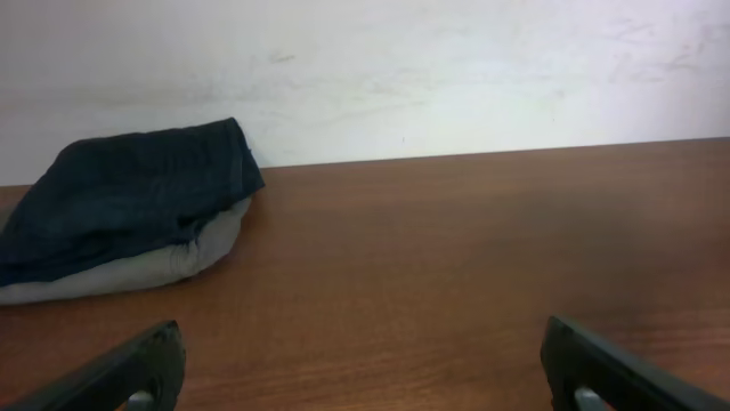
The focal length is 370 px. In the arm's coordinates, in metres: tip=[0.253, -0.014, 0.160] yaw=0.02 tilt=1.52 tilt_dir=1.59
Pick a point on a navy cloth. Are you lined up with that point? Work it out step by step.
Navy cloth: at (130, 192)
Where the gripper would land, going straight down: below the image
Offset right in the image ≈ -0.273 m
Offset up in the image ≈ 0.310 m
Image right, in the arm's axes = (cos(yaw), sin(yaw)) = (cos(0.02), sin(0.02)) = (1.000, 0.020)
Image up, in the arm's axes = (-sin(yaw), cos(yaw)) = (-0.020, 1.000)
Move = offset right × image right + offset up × image up = -0.273 × (1.000, 0.020) + 0.310 × (-0.020, 1.000) = (-0.279, 0.305) m
Goal = tip + move = (0.253, -0.014) + (-0.279, 0.305) = (-0.026, 0.291) m
Length of the move = √((-0.279)² + 0.305²) = 0.413 m
Lined up (within 0.02 m)? 0.413 ≥ 0.02, so no
